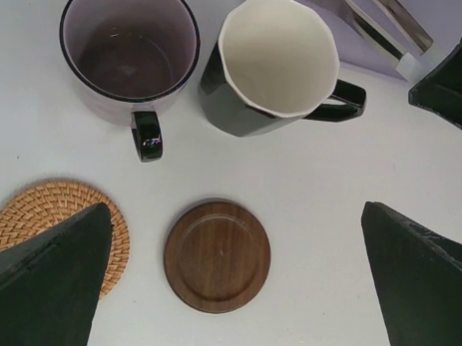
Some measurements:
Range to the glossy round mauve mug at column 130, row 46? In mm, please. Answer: It's 355 mm away.
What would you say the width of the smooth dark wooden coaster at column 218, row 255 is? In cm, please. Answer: About 9.0 cm, judging by the image.
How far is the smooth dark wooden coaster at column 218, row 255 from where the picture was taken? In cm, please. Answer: 35.2 cm.
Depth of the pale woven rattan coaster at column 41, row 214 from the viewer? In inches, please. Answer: Its depth is about 12.6 in.
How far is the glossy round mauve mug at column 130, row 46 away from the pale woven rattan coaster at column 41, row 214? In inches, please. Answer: That's roughly 6.0 in.
